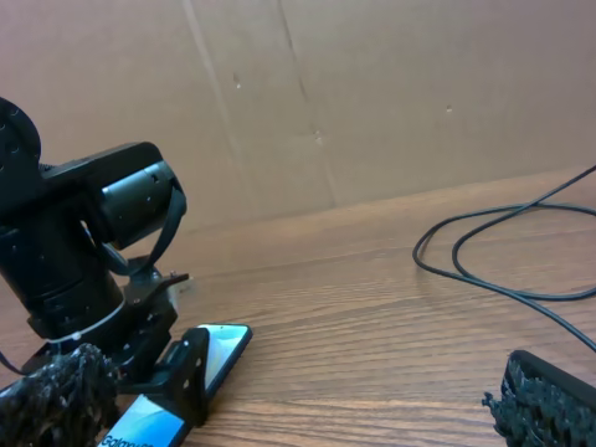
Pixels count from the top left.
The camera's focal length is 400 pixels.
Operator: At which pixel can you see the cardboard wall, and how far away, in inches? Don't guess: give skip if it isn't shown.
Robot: column 412, row 86, 21.0 inches
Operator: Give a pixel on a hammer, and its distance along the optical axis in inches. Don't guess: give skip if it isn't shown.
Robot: skip
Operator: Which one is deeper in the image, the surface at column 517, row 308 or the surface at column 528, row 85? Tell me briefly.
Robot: Farther: the surface at column 528, row 85
